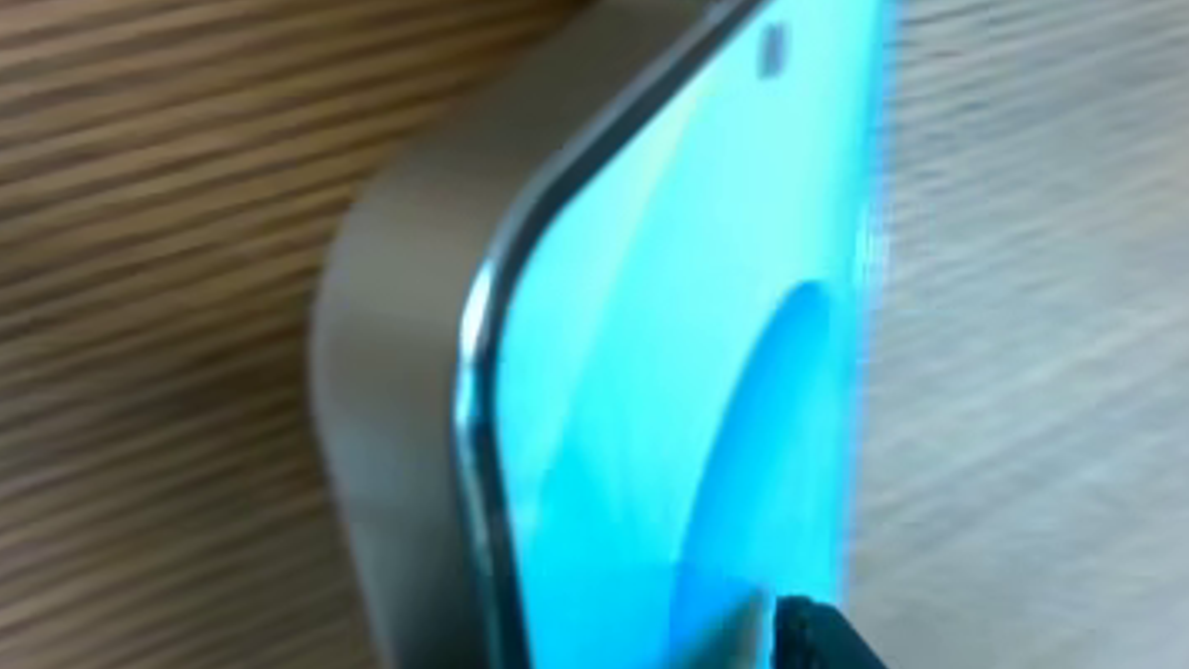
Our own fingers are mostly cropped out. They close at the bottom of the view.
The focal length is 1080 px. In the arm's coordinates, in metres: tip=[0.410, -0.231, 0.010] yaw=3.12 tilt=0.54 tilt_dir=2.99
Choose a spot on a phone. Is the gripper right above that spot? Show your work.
Phone: pixel (607, 257)
Where the gripper would land: (661, 652)
Gap right in the image ≈ -0.010 m
Gap up in the image ≈ 0.048 m
Image right, in the arm's axes = (cos(yaw), sin(yaw)) = (cos(3.12), sin(3.12)) = (-1.000, 0.022)
Image up, in the arm's axes = (-sin(yaw), cos(yaw)) = (-0.022, -1.000)
Move = gap right · image right + gap up · image up = -0.010 · (-1.000, 0.022) + 0.048 · (-0.022, -1.000) = (0.009, -0.048) m
Goal = tip + move = (0.410, -0.231) + (0.009, -0.048) = (0.419, -0.279) m
Length of the move = √(0.009² + (-0.048)²) = 0.049 m
Lined up (within 0.02 m)? 0.049 ≥ 0.02, so no
